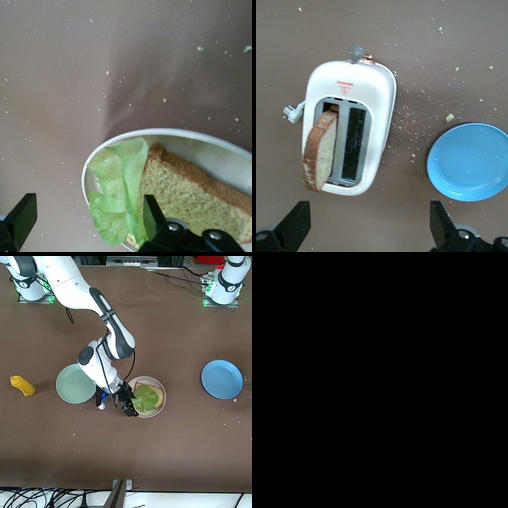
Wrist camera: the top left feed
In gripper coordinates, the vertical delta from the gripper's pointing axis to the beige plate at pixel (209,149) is 43 millimeters up.
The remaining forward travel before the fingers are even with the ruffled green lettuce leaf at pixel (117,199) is 15 millimeters.
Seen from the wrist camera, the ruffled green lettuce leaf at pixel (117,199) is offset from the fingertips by 22 millimeters right.
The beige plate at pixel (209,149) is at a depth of 154 millimeters.
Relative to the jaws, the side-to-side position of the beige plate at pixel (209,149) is 90 millimeters right.
